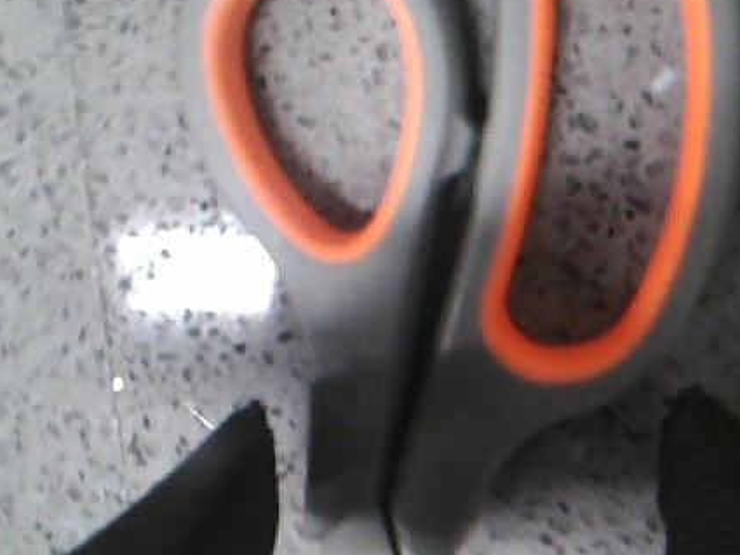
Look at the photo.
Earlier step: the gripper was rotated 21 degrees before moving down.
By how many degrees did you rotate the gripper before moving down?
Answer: I rotated the gripper 21 degrees.
Given the wrist camera frame, should the end effector be moved up or down to point directly at the scissors at (451,234)?
Answer: Up
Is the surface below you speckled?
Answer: Yes, with dark specks.
How much left-right adjustment before the fingers are lined up with the scissors at (451,234)?
Answer: Left 0.4 centimetres
I need the approach-axis distance from the fingertips to the scissors at (451,234).
Answer: 1.5 centimetres
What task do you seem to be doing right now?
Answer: Picking up the scissors
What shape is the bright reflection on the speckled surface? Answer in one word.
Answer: Rectangular
